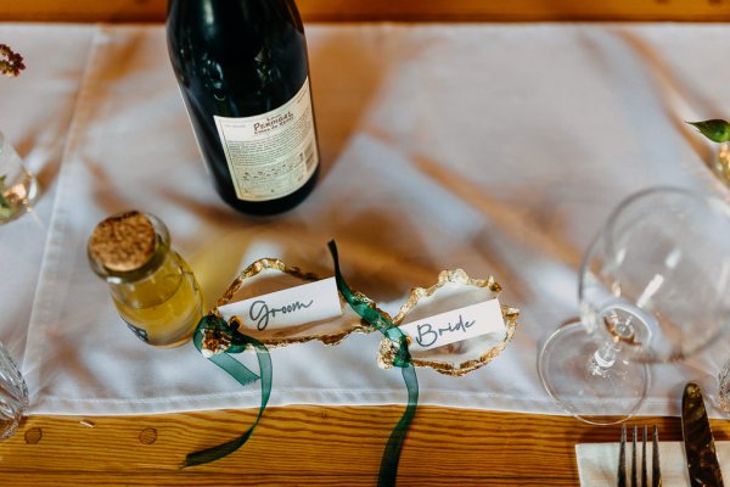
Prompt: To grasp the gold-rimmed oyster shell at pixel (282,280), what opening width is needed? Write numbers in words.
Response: five centimetres

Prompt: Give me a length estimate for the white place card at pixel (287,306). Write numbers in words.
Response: seven centimetres

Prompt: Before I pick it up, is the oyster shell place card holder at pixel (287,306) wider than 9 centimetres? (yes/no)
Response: no

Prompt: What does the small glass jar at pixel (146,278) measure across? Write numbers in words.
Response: four centimetres

